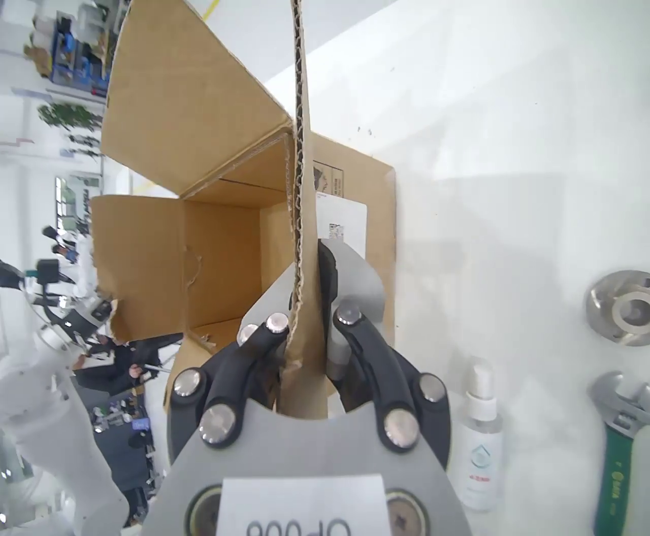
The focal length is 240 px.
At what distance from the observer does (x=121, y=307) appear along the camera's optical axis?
0.349m

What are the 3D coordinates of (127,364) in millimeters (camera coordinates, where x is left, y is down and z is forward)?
(1633, 917, 2027)

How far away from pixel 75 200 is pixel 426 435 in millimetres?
7412

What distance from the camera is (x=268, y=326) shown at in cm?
8.5

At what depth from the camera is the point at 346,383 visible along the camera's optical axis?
0.087 meters

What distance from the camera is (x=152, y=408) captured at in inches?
158.67

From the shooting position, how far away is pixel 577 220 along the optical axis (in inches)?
6.95

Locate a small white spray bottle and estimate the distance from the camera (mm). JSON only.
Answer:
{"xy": [480, 445], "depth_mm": 205}

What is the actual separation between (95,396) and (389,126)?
571.8cm

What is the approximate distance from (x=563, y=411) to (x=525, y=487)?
90 mm

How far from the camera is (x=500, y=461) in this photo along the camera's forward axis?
0.207 m

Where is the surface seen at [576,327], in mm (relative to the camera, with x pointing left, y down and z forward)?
(-212, 56, 179)

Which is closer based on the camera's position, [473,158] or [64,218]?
[473,158]

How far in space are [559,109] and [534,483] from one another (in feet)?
1.100

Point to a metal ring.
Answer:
[621, 312]

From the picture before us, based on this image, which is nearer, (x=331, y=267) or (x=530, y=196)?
(x=331, y=267)

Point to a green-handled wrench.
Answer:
(619, 457)

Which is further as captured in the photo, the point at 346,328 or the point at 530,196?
the point at 530,196

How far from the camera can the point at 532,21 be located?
183 mm

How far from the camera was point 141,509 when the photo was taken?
371.2 cm
